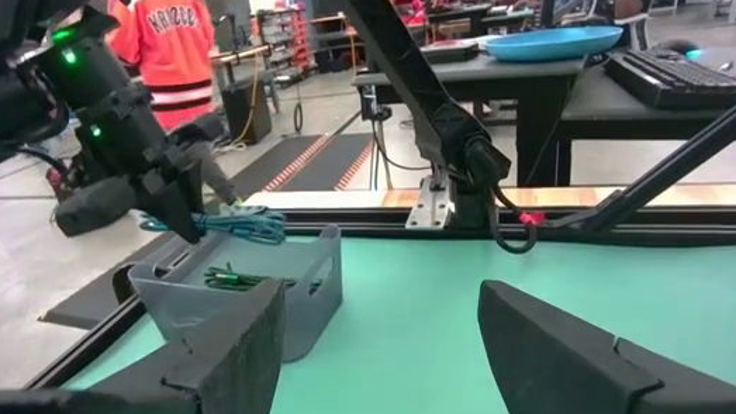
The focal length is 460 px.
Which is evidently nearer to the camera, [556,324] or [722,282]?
[556,324]

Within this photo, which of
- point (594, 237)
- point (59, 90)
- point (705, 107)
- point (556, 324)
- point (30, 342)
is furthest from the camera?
point (30, 342)

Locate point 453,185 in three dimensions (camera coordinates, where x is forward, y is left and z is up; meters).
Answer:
(0.574, -0.106, 0.027)

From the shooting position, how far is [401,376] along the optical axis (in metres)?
0.39

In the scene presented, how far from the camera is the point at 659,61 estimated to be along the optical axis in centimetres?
95.9

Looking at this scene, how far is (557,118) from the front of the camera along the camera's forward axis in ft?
2.86

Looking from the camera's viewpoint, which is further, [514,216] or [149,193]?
[514,216]

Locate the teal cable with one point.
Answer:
(234, 226)

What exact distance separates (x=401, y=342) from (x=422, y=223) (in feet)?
0.70

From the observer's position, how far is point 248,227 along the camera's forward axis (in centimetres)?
43.8

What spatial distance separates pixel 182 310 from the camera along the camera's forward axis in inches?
17.12

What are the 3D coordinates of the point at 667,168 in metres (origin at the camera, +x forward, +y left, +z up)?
(0.517, -0.329, 0.042)

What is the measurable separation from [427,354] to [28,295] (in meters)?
2.64

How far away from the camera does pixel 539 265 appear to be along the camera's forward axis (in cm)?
51.7

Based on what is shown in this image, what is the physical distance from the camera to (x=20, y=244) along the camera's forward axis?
287.7cm

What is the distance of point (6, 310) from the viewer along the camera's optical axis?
2.15 m

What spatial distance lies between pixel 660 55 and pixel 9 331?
264.9 cm

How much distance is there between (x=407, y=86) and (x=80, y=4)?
11.95 inches
